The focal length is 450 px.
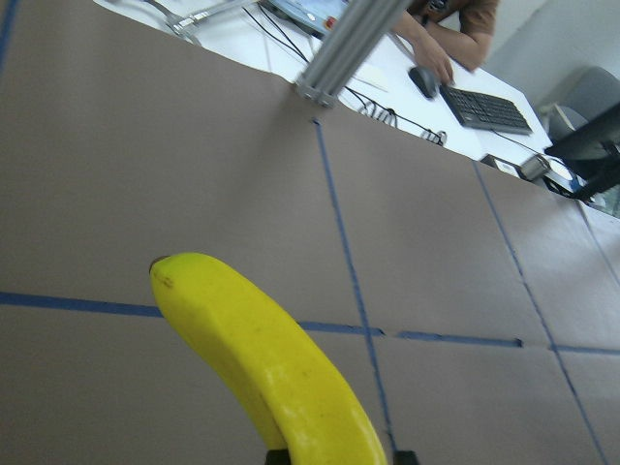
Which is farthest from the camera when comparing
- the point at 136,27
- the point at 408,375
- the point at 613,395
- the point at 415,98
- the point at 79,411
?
the point at 415,98

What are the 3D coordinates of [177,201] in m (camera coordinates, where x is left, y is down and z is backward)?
(0.140, -0.035, -0.477)

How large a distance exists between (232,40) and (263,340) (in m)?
0.809

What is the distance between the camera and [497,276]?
76.4 cm

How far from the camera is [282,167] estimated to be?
1.967ft

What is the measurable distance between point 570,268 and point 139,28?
91.1 centimetres

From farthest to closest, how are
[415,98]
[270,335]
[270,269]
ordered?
[415,98], [270,269], [270,335]

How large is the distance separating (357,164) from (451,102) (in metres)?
0.705

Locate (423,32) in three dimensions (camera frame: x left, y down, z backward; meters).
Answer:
(-0.322, -0.576, -1.280)

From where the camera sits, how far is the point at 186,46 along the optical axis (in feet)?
2.023

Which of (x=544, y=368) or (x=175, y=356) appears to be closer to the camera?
(x=175, y=356)

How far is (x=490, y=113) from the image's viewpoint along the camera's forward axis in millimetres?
1380

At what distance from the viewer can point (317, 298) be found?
516 mm

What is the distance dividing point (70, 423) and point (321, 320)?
0.260 meters

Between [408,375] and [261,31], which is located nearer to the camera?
[408,375]

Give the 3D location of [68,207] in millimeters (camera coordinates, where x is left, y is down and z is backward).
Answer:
(219, -25, -407)

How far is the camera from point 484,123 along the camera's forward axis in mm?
1320

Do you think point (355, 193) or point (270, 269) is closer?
point (270, 269)

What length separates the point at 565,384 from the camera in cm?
70.9

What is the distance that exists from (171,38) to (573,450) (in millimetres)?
802

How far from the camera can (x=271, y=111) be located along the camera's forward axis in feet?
2.126

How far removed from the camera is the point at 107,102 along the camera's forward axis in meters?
0.492

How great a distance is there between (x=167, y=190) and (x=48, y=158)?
112 millimetres
